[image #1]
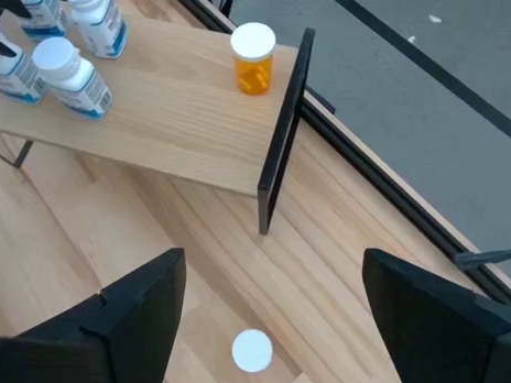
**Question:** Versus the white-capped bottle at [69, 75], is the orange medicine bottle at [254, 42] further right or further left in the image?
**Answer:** Right.

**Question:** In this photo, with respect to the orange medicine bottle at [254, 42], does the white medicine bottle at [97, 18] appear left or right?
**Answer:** Left.

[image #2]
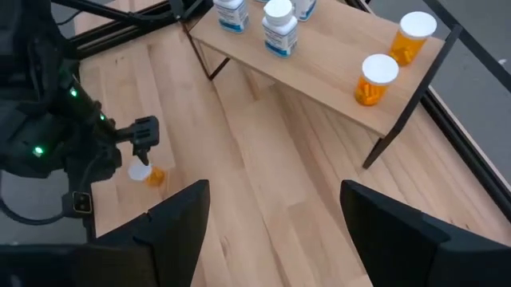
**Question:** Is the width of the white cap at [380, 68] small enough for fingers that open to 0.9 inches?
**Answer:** No.

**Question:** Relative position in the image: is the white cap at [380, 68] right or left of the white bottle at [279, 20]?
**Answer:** Right.

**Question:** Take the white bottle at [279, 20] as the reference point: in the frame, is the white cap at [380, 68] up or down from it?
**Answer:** Down.

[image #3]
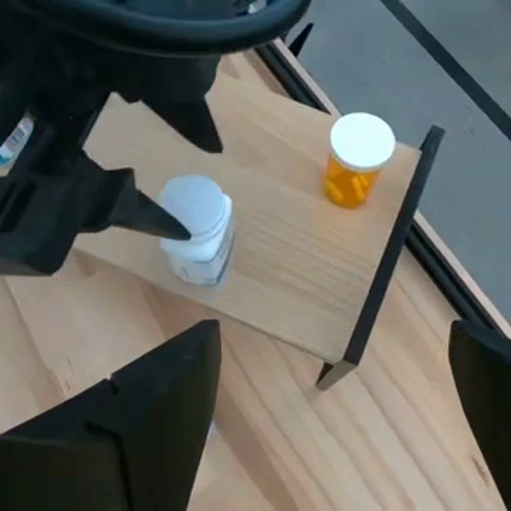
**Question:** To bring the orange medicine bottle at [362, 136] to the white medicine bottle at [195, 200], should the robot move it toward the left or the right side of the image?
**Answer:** Left.

